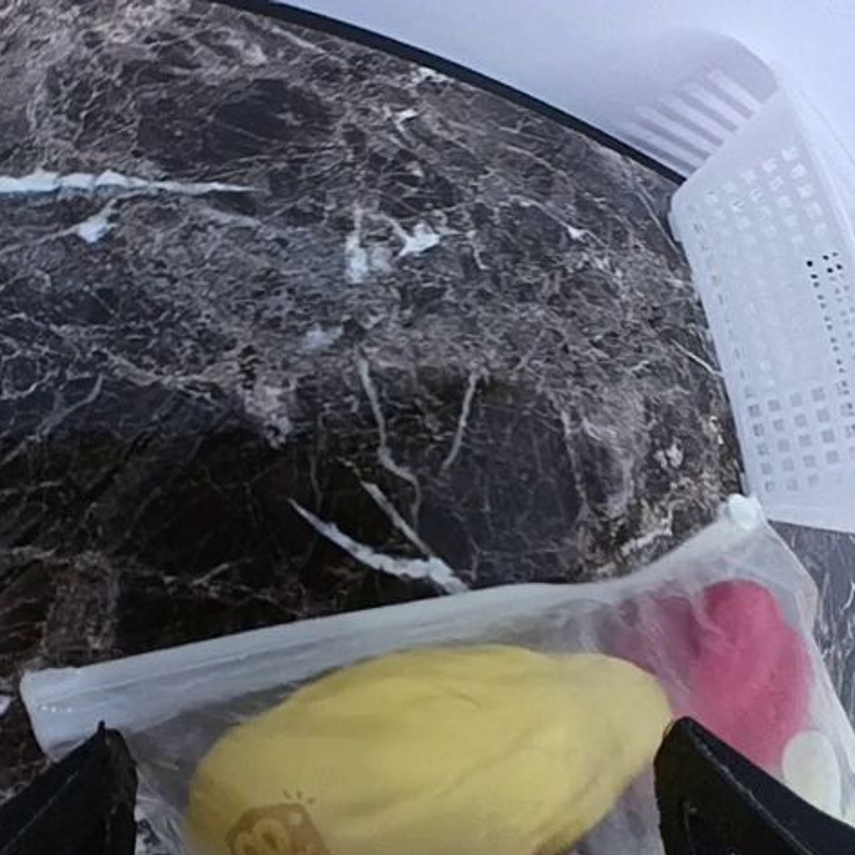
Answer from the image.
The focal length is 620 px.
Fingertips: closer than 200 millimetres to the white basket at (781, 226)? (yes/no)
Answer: No.
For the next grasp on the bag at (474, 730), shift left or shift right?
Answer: Right.
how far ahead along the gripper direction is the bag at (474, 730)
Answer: 0.5 inches.
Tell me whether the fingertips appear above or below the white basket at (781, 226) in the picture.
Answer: Below.
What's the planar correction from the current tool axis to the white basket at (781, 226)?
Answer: Right by 7.4 inches and up by 3.2 inches.
